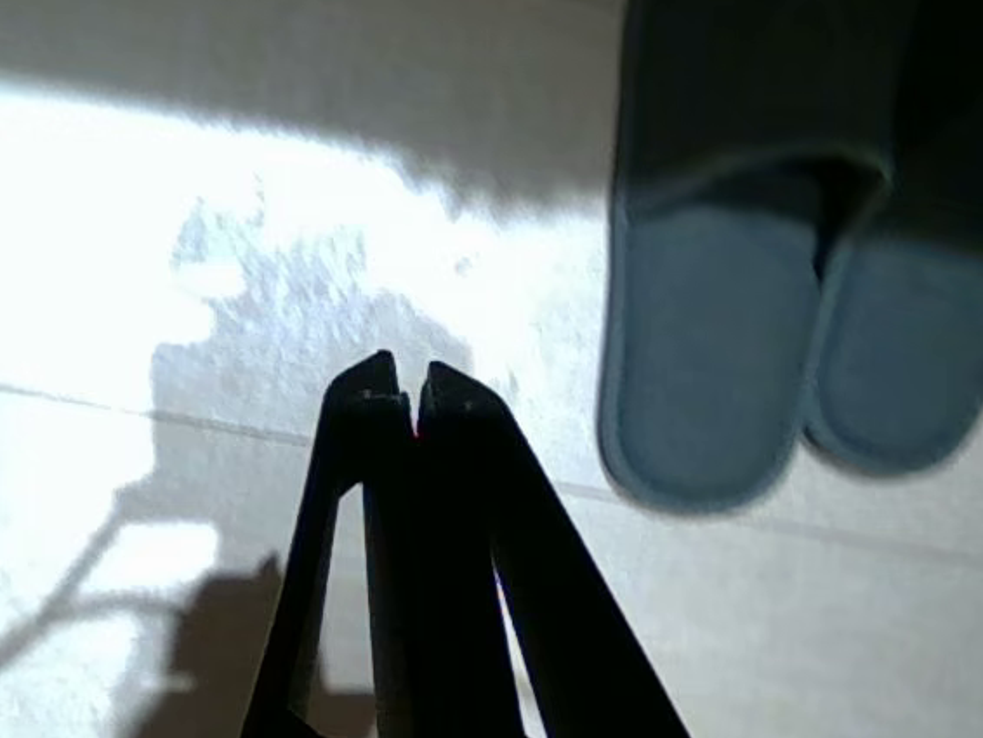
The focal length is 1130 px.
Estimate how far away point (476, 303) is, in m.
0.459
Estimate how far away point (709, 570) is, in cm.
47.5
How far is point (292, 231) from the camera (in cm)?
45.3
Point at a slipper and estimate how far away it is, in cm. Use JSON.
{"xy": [771, 0], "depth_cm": 40.4}
